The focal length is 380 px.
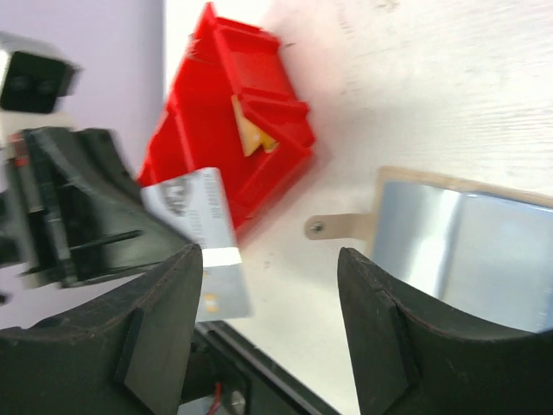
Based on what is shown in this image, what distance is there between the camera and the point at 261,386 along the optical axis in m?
0.445

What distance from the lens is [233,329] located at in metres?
0.512

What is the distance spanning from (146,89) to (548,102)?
68.6cm

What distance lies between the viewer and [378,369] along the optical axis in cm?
9.1

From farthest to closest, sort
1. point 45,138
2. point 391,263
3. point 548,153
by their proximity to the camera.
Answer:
point 391,263
point 45,138
point 548,153

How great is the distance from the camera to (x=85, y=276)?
0.226m

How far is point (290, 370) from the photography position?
0.405 m

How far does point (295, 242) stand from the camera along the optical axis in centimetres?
38.8

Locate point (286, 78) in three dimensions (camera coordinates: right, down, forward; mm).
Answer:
(10, -131, 379)

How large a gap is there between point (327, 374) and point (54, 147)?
11.68 inches

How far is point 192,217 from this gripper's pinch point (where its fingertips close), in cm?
7.8

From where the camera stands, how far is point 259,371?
44.5 cm

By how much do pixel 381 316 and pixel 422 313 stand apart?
0.011 metres

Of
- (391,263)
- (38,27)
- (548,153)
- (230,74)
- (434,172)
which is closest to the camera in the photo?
(548,153)

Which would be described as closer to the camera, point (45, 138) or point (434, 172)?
point (45, 138)

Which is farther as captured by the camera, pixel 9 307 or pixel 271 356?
pixel 9 307

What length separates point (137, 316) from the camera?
79 mm

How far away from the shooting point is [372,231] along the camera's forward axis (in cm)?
30.2

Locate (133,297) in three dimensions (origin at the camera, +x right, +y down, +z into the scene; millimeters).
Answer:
(-34, 22, 90)

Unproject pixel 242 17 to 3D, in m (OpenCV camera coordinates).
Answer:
(-0.042, -0.233, 0.457)

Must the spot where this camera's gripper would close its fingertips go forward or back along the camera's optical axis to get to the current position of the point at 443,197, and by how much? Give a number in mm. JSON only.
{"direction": "forward", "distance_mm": 101}

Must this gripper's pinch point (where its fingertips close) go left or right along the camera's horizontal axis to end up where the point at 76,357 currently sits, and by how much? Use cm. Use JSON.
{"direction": "left", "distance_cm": 2.6}

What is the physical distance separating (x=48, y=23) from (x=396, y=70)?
62.7 centimetres

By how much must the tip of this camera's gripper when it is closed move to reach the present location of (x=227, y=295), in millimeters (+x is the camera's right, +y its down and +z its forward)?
(-24, 31, 58)

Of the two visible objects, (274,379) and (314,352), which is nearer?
(314,352)

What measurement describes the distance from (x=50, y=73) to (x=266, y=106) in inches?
6.31

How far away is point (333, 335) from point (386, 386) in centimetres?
27.2
